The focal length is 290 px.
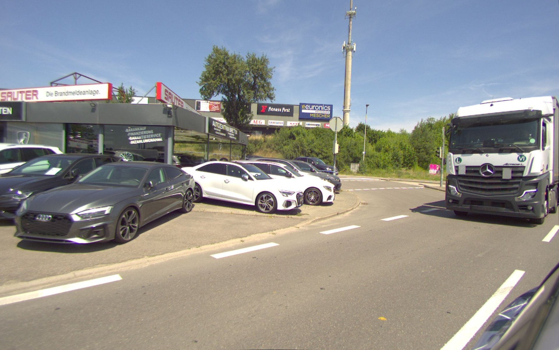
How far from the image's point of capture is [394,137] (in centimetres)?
5139

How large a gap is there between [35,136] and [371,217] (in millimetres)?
13280

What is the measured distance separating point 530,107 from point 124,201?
10772 millimetres

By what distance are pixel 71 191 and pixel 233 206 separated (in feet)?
16.4

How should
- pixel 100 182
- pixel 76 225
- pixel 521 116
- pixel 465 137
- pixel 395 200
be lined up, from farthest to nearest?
pixel 395 200
pixel 465 137
pixel 521 116
pixel 100 182
pixel 76 225

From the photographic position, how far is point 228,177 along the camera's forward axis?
9342 mm

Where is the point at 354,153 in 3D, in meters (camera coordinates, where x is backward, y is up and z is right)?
(-38.57, 2.32, 10.51)

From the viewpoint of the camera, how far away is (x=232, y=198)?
9.24 m

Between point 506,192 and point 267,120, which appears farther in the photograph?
point 267,120

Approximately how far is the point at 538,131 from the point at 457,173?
2.28 m

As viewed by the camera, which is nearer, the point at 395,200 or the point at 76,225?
the point at 76,225

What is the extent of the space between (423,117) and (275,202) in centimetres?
4912

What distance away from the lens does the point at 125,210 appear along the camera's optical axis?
5383 millimetres

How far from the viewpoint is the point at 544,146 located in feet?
26.6

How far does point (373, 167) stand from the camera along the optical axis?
38.4 metres

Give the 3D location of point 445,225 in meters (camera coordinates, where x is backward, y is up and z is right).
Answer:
(-8.12, -1.46, 4.76)

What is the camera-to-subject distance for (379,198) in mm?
15397

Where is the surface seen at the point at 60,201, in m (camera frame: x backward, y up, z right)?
(-4.91, -0.49, -3.66)

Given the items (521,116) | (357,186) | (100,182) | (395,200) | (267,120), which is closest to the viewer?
(100,182)

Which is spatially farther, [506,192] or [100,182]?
[506,192]

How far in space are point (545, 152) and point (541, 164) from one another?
0.46 metres

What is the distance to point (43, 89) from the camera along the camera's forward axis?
557 inches

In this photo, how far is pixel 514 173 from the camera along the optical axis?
8.33 metres
